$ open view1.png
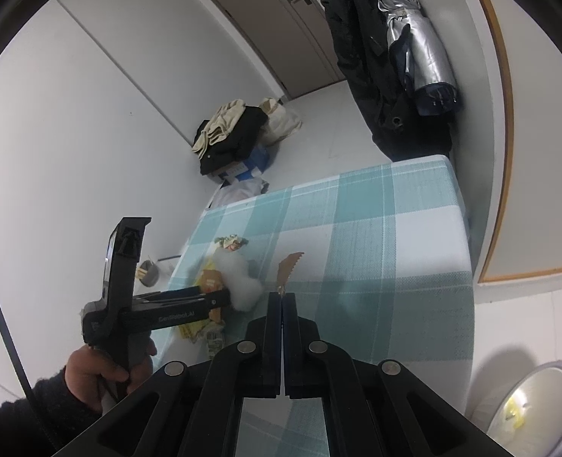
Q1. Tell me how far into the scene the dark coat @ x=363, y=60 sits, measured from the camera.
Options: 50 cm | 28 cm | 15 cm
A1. 28 cm

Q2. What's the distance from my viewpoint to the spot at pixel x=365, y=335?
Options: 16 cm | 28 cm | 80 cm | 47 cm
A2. 16 cm

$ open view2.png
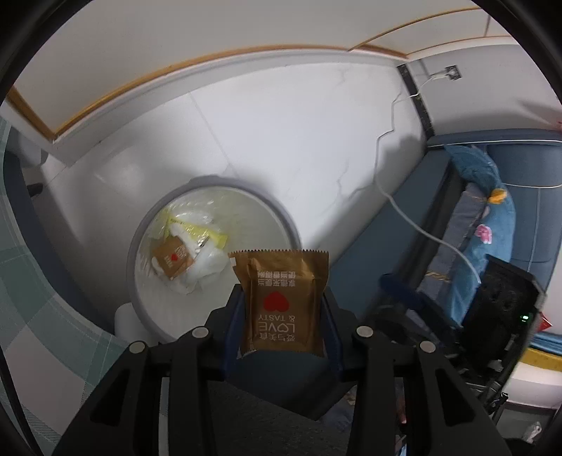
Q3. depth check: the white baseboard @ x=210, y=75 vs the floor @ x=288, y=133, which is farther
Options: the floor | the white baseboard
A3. the floor

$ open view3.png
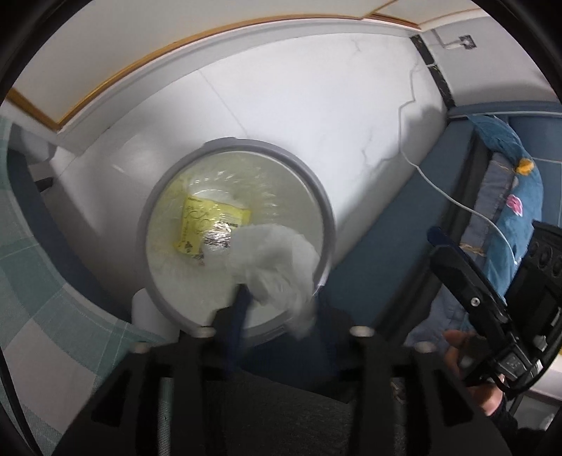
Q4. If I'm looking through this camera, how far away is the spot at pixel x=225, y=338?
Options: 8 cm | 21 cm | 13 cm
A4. 8 cm

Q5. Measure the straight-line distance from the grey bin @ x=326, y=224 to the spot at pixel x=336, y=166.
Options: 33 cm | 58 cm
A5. 33 cm

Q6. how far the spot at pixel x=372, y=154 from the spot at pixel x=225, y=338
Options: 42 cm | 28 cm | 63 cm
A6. 63 cm

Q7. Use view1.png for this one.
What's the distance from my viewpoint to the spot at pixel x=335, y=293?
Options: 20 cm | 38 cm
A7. 20 cm

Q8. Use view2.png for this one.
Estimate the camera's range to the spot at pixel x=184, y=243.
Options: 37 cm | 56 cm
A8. 37 cm

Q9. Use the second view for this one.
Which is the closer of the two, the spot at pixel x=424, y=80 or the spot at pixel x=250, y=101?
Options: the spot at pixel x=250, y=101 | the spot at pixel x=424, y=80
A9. the spot at pixel x=250, y=101

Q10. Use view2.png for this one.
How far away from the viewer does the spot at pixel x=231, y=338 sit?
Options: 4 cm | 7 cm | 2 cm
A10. 7 cm

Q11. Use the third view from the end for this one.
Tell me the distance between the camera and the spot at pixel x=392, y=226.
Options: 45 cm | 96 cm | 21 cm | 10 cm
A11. 21 cm

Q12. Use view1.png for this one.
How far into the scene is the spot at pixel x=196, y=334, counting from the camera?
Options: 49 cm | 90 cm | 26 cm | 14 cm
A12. 26 cm

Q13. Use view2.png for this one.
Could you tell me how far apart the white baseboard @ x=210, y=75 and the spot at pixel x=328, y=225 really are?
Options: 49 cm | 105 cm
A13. 49 cm

